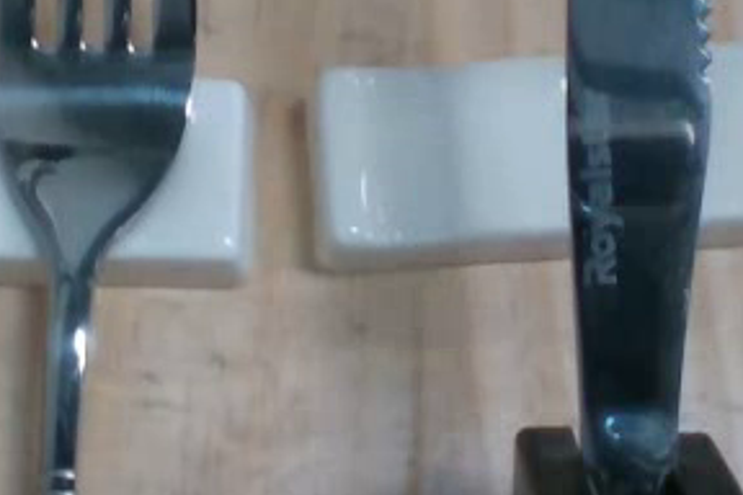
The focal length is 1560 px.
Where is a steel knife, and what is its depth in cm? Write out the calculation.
Location: (635, 91)
Edge pixels: (566, 106), (710, 106)
Span in the image = 710 - 566 = 144 px
Physical span: about 1.5 cm
Depth = focal length * physical span / span in the image = 1560 * 1.5 / 144 = 16.2 cm
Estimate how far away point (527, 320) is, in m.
0.27
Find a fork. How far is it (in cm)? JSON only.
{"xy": [81, 112], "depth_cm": 24.9}
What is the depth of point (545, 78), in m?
0.26
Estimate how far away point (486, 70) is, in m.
0.26
